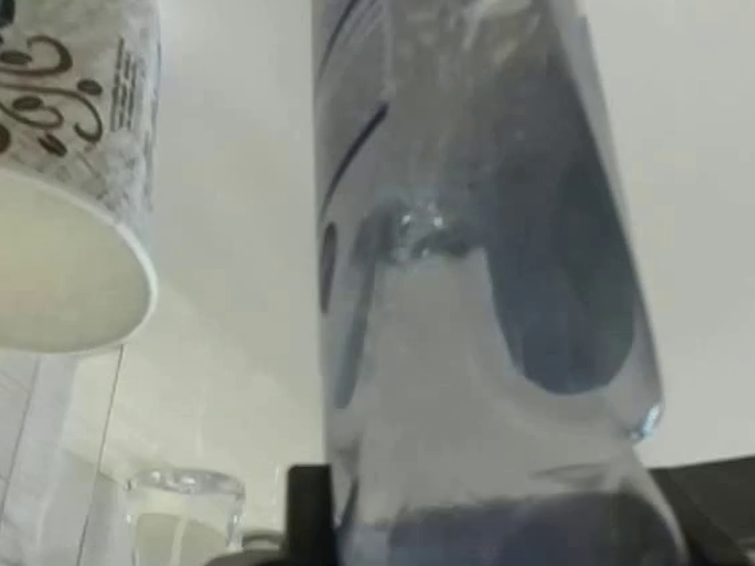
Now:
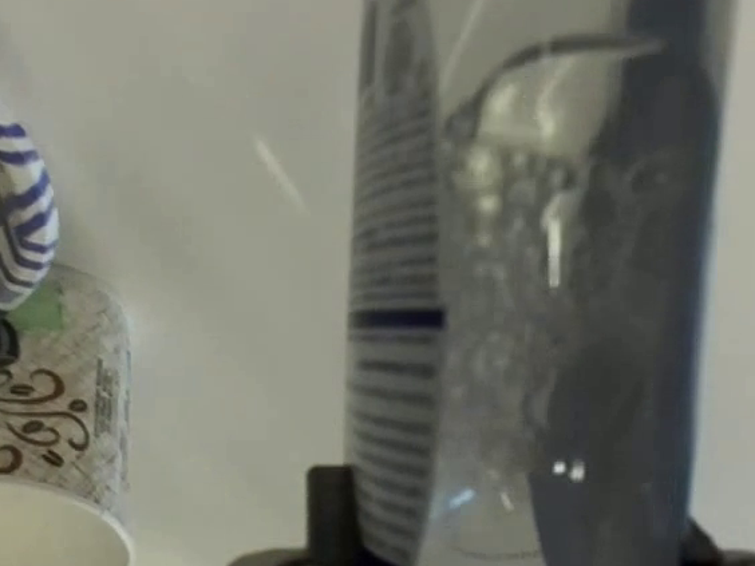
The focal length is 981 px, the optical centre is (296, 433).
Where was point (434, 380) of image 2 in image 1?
moved
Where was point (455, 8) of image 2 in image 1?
out of view
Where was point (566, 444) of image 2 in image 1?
moved
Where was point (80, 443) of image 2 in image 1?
[91, 133]
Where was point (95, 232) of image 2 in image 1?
out of view
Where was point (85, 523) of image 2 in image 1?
[93, 238]
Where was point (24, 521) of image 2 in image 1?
[15, 231]
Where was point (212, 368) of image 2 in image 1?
[263, 86]
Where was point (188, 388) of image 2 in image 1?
[231, 115]
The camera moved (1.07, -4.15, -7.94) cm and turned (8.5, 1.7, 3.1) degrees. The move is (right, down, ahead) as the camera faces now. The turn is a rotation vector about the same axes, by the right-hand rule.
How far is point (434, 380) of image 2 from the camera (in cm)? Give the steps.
Match in image 1: it moved, so can't triangulate
Estimated depth ≈ 13.2 cm
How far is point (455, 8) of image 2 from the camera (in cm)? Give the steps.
Match in image 1: out of view, so can't triangulate
Estimated depth ≈ 12.4 cm
